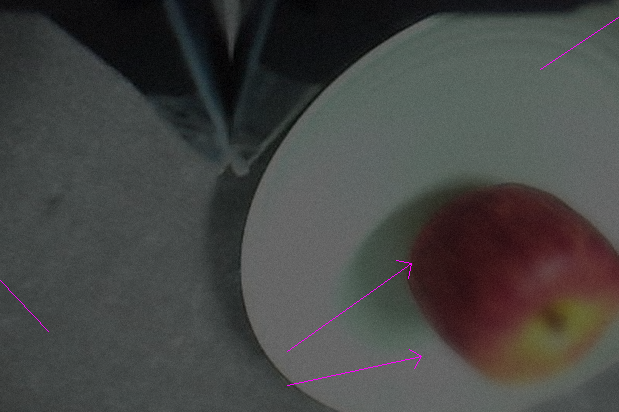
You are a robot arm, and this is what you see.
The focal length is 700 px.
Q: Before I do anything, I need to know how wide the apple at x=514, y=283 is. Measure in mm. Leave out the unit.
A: 74
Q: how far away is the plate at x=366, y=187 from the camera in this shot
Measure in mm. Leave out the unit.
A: 280
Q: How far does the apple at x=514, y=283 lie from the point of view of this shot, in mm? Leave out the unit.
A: 233
